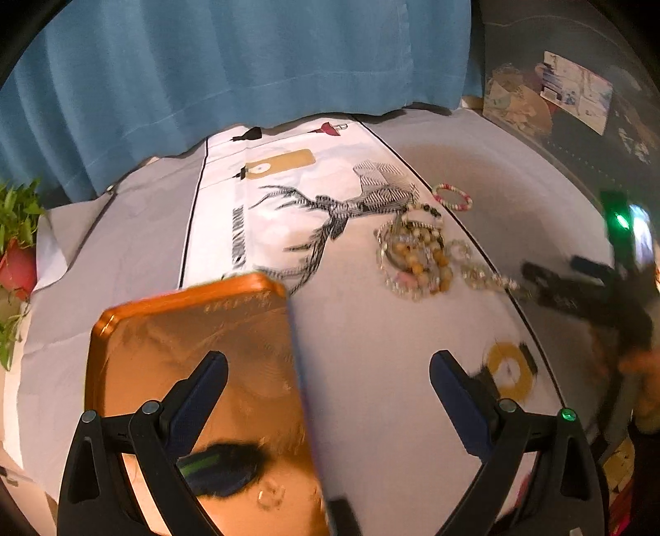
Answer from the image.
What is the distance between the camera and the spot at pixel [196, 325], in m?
0.217 meters
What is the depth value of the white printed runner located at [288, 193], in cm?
31.6 centimeters
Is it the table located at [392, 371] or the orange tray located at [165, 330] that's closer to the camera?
the table
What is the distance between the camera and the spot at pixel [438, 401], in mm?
161 millimeters
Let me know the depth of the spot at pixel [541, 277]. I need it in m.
0.207 meters
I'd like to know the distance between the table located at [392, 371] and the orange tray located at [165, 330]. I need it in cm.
21.8 centimeters
